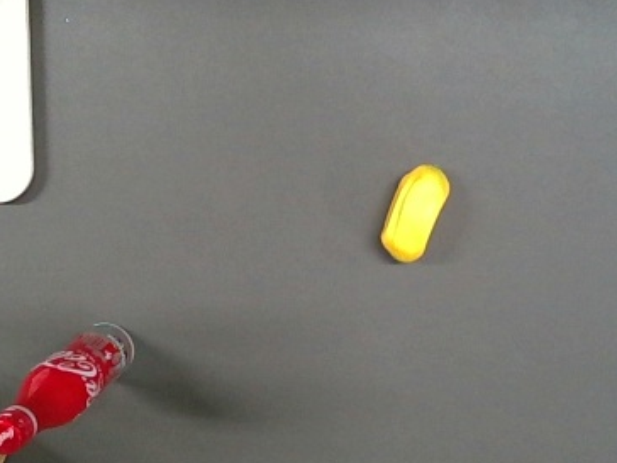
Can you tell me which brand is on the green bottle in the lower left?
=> The bottle in the lower left is red rather than green, and it has Coca-Cola style lettering.
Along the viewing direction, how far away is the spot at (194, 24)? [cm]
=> 57.0 centimetres
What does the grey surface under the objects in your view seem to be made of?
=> It looks like a smooth, matte sheet or board, but I can't tell the exact material.
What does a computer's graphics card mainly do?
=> It processes and renders the images that are shown on a screen.
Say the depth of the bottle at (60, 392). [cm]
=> 49.9 centimetres
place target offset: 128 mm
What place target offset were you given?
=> 128 mm
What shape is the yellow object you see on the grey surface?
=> Elongated with rounded ends
